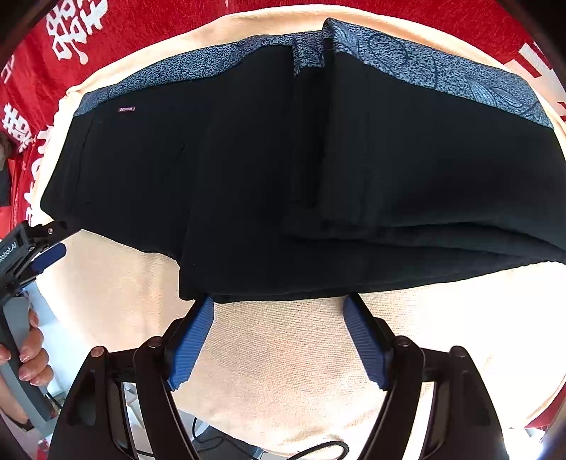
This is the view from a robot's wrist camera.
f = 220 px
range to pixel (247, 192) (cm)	12.2
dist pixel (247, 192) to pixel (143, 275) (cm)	13.2
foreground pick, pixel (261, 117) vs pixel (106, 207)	pixel (261, 117)
